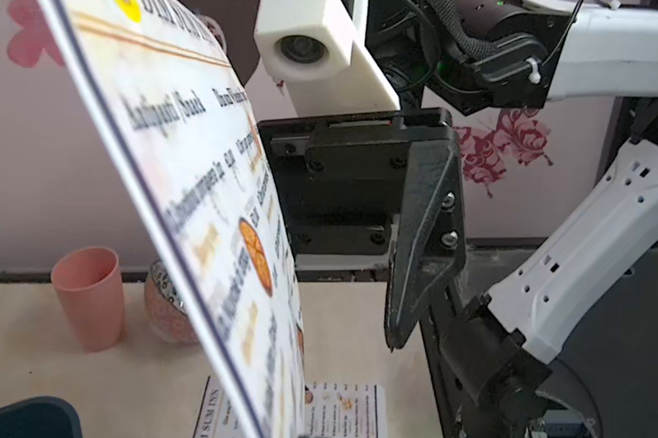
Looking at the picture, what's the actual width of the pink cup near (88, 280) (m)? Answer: 0.071
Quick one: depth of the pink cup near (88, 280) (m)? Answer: 0.720
